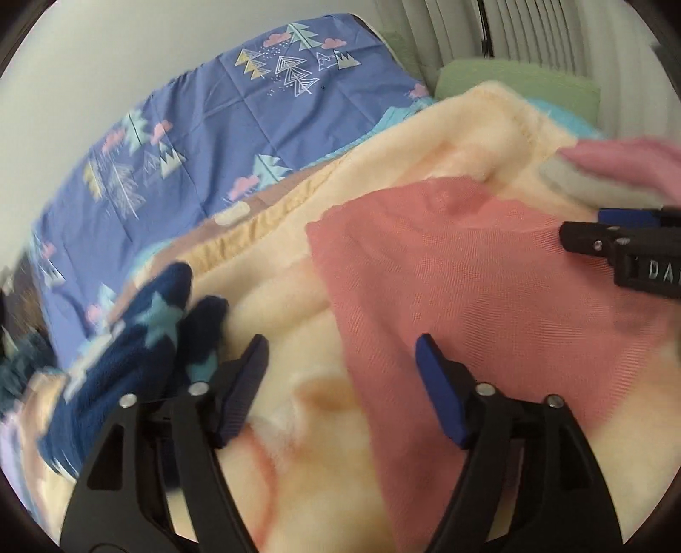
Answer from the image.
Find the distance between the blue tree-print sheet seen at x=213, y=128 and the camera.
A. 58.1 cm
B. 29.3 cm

A.

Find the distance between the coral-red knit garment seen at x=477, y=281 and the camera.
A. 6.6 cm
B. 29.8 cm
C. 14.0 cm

C.

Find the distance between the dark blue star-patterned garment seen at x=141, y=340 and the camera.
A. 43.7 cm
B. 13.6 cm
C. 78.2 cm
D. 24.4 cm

B.

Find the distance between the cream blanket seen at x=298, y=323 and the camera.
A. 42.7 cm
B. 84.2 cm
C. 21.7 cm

C.

